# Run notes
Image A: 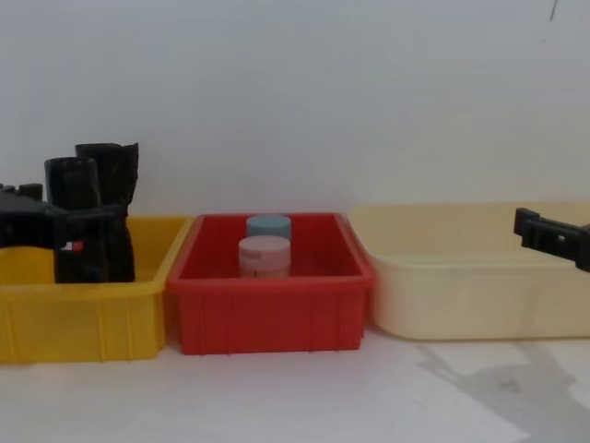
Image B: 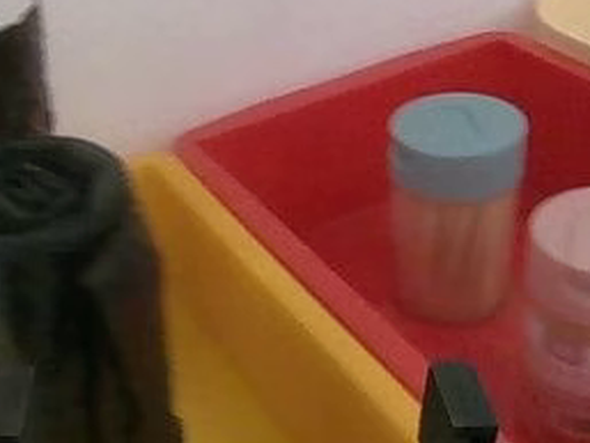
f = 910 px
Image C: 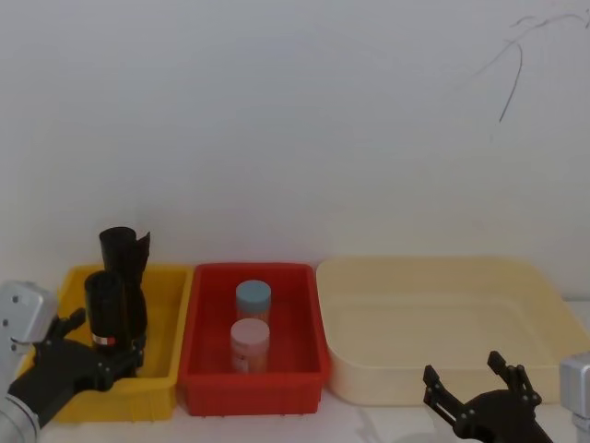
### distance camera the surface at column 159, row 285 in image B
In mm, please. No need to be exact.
Approx. 187 mm.

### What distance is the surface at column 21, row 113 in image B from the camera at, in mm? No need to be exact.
Approx. 261 mm.

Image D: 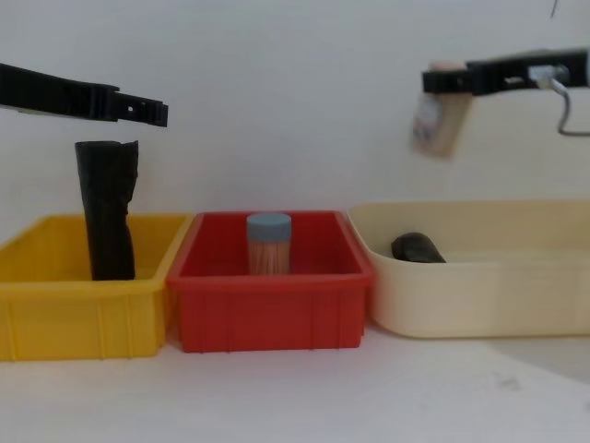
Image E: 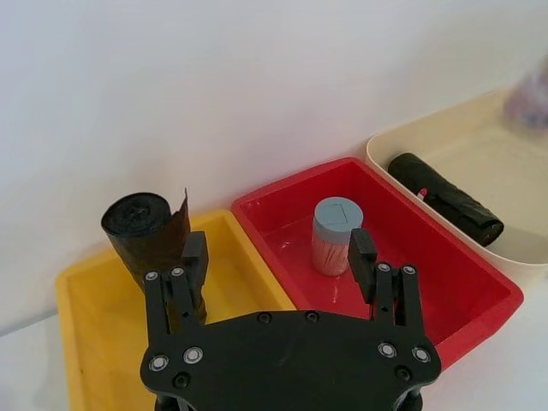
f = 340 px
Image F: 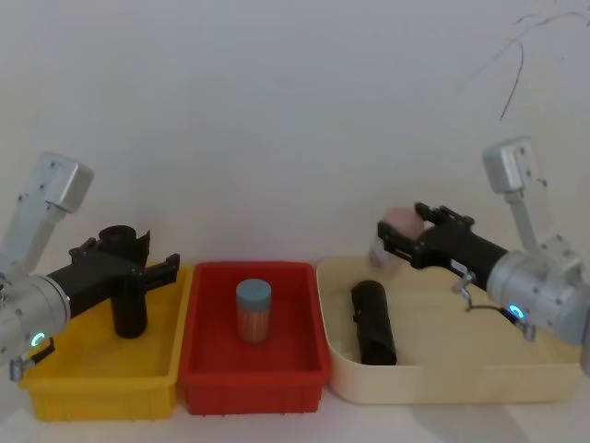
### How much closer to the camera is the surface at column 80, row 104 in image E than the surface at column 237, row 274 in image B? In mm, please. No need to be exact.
58 mm.

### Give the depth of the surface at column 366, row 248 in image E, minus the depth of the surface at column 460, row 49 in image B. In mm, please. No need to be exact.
-295 mm.

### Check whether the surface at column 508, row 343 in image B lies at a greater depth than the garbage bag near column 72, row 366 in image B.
Yep.

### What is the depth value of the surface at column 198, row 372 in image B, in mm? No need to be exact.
Approx. 371 mm.

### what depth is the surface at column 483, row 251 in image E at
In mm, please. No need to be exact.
Approx. 320 mm.

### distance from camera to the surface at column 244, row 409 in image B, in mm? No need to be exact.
Approx. 350 mm.

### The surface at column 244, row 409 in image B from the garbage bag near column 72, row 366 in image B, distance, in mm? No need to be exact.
Approx. 181 mm.

